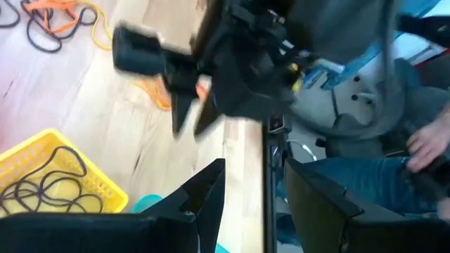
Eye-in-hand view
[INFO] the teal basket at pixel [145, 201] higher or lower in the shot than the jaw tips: Lower.
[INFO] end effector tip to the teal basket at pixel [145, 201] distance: 188 mm.
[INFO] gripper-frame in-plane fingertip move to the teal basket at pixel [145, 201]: Left 102 mm, down 108 mm.
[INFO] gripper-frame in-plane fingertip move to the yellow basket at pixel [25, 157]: Left 214 mm, down 50 mm.
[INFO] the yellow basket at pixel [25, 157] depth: 228 mm.
